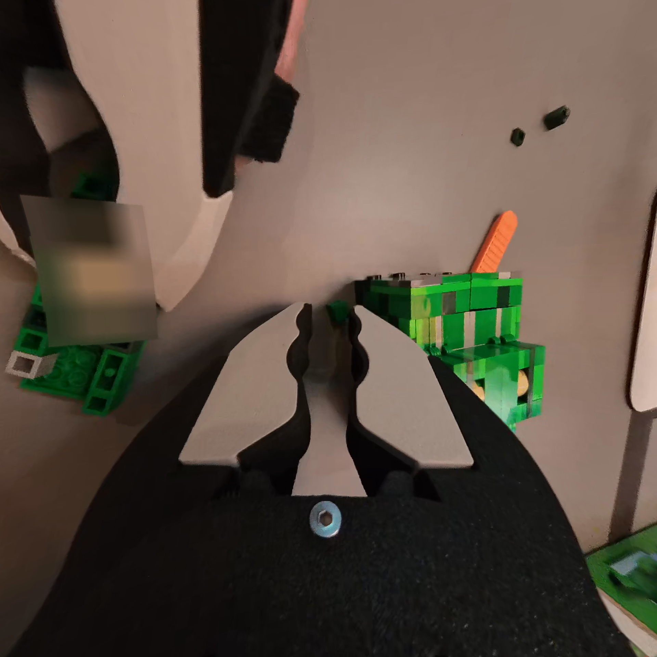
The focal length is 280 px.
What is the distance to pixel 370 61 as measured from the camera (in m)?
0.141

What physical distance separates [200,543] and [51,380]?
0.329 ft

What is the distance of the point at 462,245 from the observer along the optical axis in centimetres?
17.8

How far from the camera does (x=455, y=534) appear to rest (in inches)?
1.87

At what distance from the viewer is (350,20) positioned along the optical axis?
0.443ft

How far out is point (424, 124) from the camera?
0.516 ft

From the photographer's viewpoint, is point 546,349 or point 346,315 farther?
point 546,349

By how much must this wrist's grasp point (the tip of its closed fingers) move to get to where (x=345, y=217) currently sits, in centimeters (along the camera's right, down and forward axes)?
(0.8, -5.0, 0.4)

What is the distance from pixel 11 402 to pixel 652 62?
471mm

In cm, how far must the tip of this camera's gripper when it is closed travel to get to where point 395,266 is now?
5.1

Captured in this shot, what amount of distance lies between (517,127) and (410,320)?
173 mm

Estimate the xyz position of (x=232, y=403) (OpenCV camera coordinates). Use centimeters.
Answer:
(-2.6, 2.1, 7.6)

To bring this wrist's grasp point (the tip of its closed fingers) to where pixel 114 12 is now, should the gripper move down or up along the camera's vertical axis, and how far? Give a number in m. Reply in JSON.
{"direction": "up", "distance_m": 0.048}

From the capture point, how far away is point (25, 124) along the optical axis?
2.95 inches

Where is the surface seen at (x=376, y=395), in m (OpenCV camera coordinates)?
(0.014, 0.019, 0.079)

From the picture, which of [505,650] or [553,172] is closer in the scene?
[505,650]

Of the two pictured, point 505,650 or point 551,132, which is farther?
point 551,132

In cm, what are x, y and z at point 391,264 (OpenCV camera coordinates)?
(3.7, -3.7, 16.1)

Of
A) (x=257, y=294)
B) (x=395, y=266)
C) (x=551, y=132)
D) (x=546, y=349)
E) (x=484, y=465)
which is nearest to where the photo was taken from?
(x=484, y=465)

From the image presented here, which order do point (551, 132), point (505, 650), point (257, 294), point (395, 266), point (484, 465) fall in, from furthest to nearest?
point (551, 132) → point (395, 266) → point (257, 294) → point (484, 465) → point (505, 650)

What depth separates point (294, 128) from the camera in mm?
132

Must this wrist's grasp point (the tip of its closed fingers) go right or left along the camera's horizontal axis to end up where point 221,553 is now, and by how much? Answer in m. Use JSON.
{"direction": "left", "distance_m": 0.018}

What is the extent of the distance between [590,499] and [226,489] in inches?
15.02

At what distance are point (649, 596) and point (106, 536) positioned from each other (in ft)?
1.398

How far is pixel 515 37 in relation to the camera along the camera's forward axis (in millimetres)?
172

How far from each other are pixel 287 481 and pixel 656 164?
15.72 inches

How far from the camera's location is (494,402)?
0.113 metres
